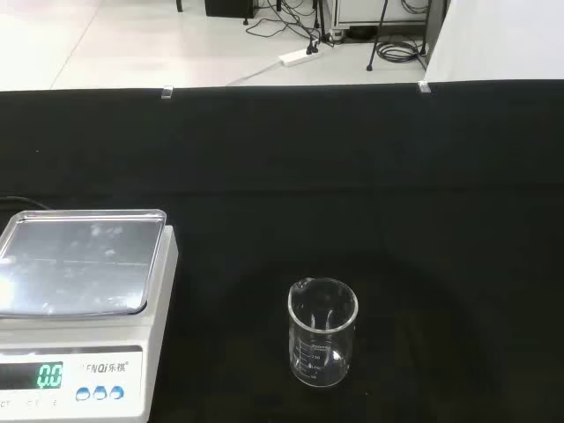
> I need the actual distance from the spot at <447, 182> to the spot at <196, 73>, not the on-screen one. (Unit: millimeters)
about 2167 millimeters
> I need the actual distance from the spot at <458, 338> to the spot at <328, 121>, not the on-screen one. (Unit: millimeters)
about 477 millimeters
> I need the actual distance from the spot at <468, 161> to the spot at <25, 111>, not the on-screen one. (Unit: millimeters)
about 765 millimeters
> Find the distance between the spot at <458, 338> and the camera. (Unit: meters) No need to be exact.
about 0.60 meters
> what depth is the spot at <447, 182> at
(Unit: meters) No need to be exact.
about 0.82 meters
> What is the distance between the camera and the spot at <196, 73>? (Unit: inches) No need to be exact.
about 109 inches
